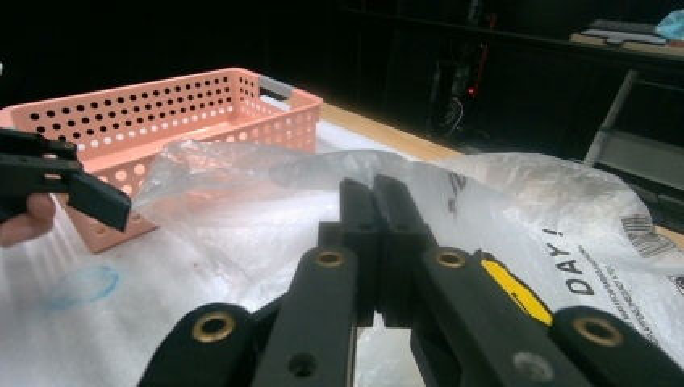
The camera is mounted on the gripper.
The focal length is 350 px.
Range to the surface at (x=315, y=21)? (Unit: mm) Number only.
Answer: 1355
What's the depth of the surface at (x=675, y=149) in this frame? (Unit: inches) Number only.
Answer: 50.3
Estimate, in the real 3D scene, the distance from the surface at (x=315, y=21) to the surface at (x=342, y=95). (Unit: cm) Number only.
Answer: 31.3
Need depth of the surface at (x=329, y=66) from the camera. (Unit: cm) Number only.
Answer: 143.2
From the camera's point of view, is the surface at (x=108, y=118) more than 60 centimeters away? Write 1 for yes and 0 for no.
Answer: 0
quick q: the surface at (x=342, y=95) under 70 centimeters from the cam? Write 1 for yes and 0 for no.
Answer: 0
